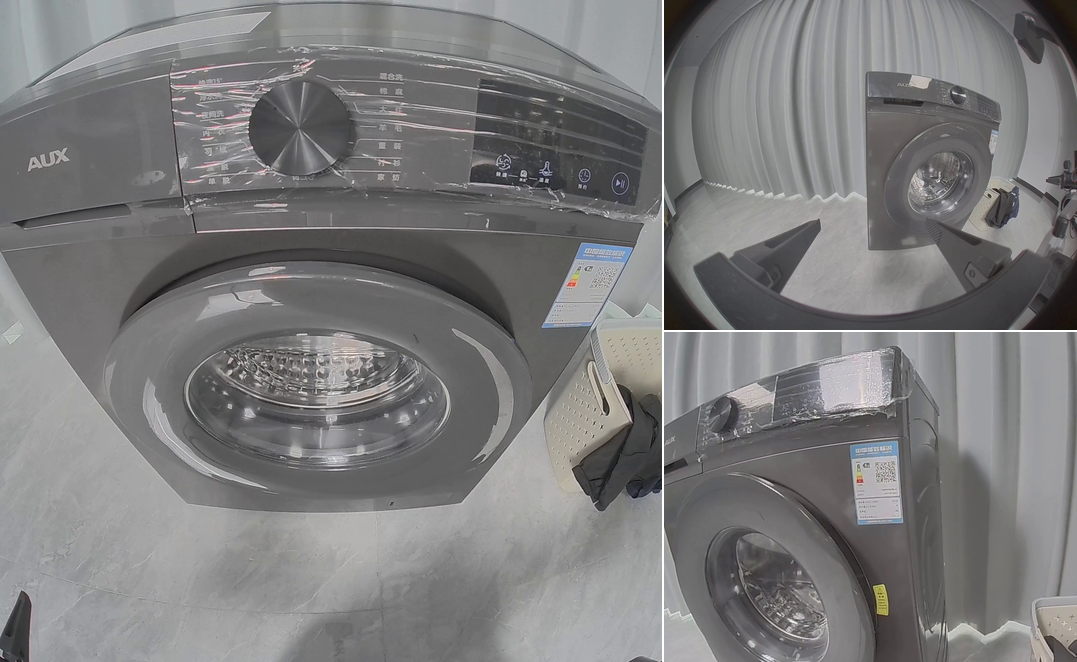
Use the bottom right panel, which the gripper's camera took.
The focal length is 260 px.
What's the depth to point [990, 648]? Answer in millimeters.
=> It's about 772mm away.
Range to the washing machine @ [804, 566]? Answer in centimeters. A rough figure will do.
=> 40cm, roughly.
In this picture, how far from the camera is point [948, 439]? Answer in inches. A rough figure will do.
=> The depth is 33in.
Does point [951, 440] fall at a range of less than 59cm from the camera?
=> No.
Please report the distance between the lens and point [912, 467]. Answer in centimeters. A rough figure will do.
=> Its depth is about 37cm.
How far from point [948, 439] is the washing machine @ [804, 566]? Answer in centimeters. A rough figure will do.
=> Roughly 64cm in a straight line.
